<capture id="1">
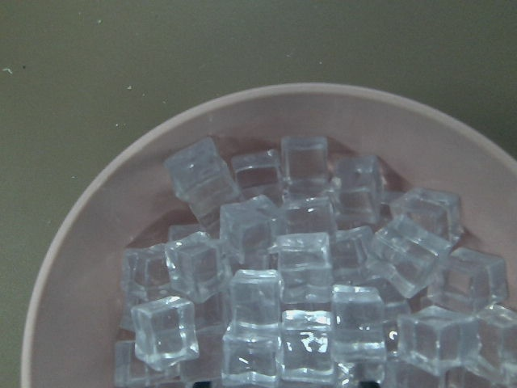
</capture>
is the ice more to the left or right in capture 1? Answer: Left.
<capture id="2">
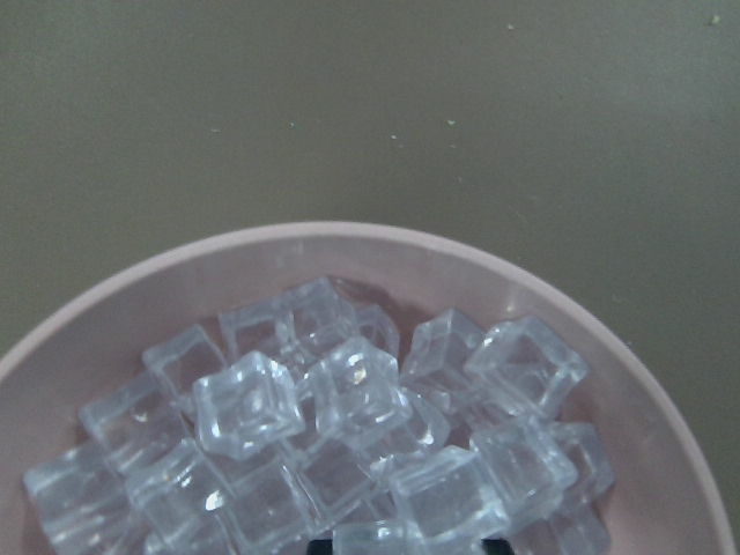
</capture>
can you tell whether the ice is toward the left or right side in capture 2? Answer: Left.
